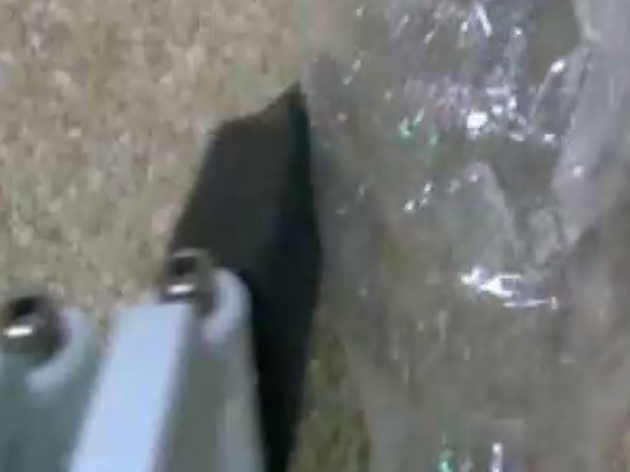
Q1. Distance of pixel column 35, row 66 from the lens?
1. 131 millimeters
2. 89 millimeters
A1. 1.

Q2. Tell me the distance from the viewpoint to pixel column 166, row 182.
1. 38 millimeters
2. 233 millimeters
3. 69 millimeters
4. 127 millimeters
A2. 4.

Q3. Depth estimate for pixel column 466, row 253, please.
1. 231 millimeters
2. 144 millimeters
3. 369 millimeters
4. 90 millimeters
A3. 4.

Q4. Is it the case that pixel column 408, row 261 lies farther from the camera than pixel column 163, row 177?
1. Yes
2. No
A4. 2.

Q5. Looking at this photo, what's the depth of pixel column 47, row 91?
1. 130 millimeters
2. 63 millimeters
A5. 1.

